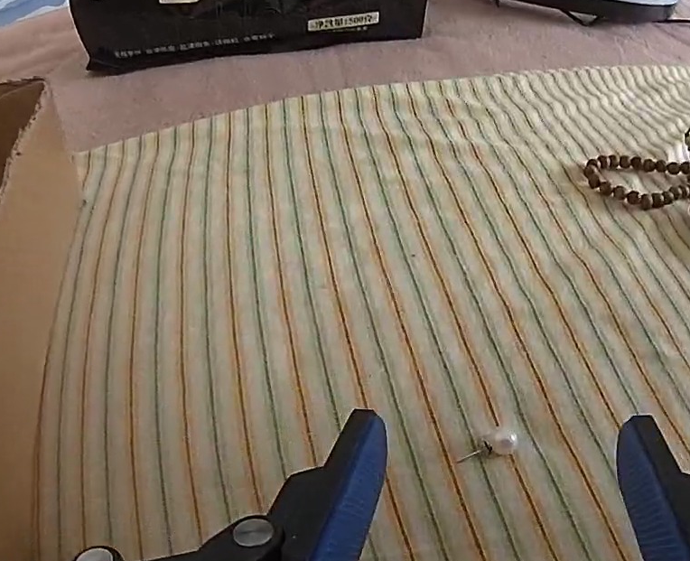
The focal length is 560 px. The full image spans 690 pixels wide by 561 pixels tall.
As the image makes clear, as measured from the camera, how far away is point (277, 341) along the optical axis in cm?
18.6

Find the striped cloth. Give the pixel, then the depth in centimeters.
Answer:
(404,275), 20.4 centimeters

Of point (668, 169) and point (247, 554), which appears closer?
point (247, 554)

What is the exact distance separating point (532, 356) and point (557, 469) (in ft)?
0.135

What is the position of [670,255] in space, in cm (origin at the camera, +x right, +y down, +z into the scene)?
(13.6, -1.1, 20.6)

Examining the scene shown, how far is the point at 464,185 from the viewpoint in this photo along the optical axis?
0.776 ft

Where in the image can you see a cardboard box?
[2, 294]

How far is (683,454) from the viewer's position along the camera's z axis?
14.7 cm

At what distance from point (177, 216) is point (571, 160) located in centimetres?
18.3

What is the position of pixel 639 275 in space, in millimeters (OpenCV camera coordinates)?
(115, -2, 197)

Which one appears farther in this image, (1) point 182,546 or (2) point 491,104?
(2) point 491,104

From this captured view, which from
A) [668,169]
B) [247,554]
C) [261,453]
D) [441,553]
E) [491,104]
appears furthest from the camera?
[491,104]

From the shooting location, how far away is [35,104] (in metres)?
0.201

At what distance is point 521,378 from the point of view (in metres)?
0.172

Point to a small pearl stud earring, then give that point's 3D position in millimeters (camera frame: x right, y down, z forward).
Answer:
(498, 443), at (44, 49, 156)

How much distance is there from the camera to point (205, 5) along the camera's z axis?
31.1 cm

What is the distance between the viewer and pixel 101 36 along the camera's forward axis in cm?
31.5

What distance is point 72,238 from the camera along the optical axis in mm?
225

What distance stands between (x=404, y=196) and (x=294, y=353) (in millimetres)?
88

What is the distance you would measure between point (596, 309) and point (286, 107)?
18.2cm
